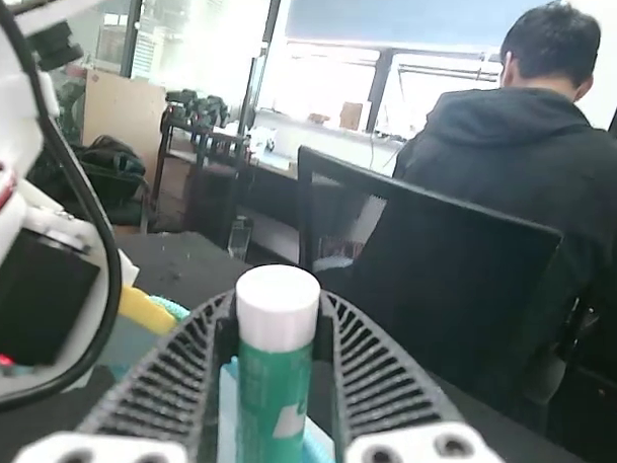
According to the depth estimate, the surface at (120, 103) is 210 cm from the camera.
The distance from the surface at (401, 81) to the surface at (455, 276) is 200 cm.
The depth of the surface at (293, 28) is 287 cm.
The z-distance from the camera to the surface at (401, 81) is 247 cm.
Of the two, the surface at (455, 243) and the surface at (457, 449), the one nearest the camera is the surface at (457, 449).
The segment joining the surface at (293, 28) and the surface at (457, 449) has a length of 309 cm.
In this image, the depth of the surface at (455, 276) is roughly 69 cm.
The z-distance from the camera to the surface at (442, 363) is 72 cm.
